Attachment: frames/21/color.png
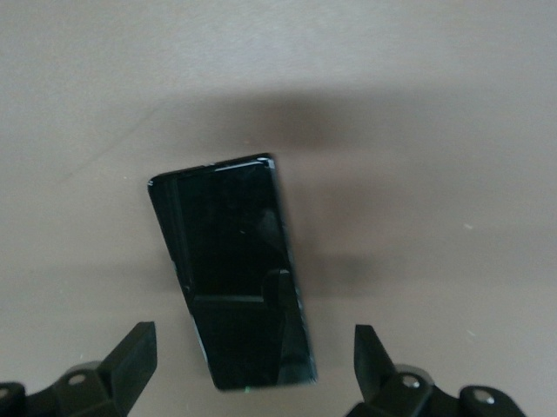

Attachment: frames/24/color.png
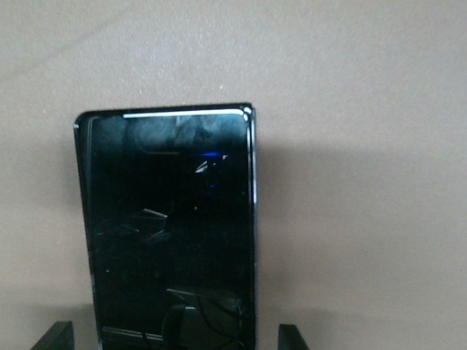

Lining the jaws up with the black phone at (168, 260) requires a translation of 3 millimetres left and 38 millimetres up.
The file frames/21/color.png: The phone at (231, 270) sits 49 millimetres from the gripper's fingertips.
